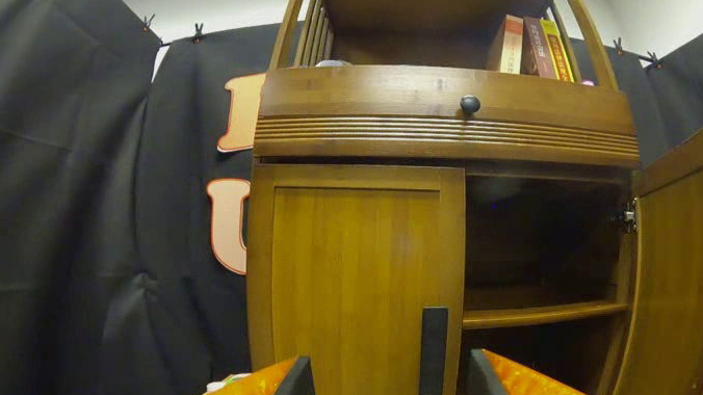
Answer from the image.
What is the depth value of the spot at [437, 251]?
Around 41.1 cm.
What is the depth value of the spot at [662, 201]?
Around 30.3 cm.
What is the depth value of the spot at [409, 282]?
Around 41.0 cm.
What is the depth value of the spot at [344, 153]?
Around 42.9 cm.
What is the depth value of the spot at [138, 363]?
Around 77.6 cm.
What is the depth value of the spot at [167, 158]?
Around 102.0 cm.
